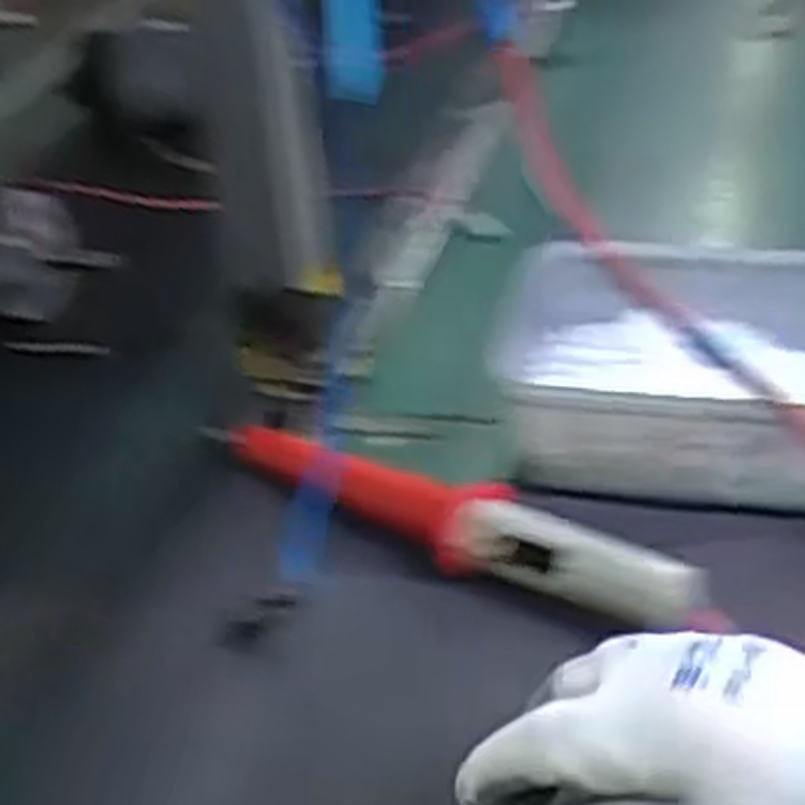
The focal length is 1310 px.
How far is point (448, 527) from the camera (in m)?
0.593
